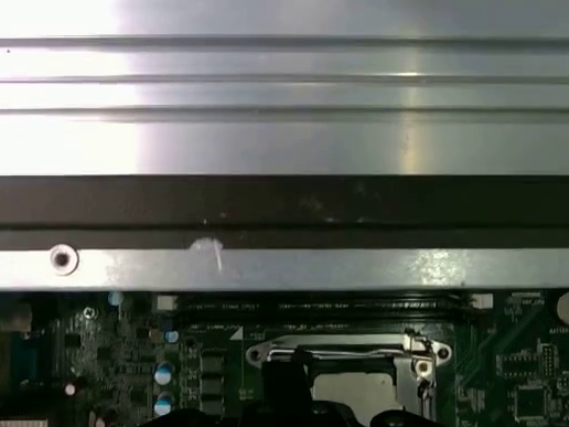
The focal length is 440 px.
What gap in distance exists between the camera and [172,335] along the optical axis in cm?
20.8

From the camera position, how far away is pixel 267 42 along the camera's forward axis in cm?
24.3

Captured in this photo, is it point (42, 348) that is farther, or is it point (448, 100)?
point (448, 100)

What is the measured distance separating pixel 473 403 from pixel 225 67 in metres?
0.22

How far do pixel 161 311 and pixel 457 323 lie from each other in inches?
5.86

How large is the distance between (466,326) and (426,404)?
0.145 ft

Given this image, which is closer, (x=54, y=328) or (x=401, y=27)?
(x=54, y=328)

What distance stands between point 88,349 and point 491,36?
0.28 meters

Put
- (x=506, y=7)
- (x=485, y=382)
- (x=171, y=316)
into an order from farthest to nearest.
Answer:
(x=506, y=7) → (x=485, y=382) → (x=171, y=316)

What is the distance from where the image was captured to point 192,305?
0.21m

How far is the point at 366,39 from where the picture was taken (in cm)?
24.8

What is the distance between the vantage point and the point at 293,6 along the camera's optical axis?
244 millimetres

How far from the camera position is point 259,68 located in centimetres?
24.2

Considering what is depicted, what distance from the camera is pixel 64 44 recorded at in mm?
227

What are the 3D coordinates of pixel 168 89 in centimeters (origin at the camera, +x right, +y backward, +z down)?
(-6.3, -23.3, -6.7)

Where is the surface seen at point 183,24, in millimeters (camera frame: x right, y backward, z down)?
(-56, -238, -105)

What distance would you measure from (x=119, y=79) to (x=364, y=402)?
210 mm

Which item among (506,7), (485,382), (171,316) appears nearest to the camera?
(171,316)

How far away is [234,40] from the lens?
241mm

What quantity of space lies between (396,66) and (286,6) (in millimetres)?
71

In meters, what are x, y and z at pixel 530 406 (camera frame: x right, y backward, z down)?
(0.126, -0.231, 0.099)

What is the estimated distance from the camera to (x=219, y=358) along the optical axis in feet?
0.70

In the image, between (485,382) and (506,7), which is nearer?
(485,382)
